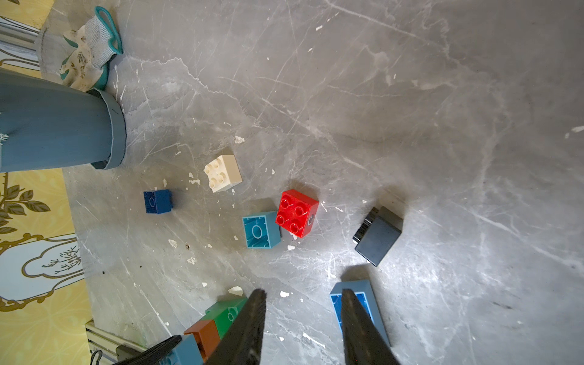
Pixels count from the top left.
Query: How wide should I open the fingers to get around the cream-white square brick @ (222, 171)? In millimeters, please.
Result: I'd say 35 millimeters.
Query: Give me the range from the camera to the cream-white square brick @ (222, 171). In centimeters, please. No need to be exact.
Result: It's roughly 23 centimeters from the lens.
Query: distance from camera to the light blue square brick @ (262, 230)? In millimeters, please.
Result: Its depth is about 211 millimeters.
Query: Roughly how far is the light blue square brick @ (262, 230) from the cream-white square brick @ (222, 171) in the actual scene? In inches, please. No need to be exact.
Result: Somewhere around 3 inches.
